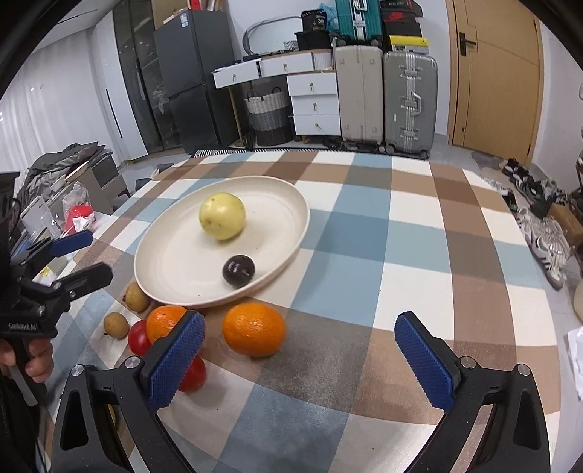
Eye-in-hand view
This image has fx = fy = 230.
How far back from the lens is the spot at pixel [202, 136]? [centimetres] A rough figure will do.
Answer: about 195 centimetres
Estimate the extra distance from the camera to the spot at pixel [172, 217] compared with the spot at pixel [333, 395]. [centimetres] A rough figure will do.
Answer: about 16 centimetres
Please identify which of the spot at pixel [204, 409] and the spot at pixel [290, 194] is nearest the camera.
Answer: the spot at pixel [204, 409]
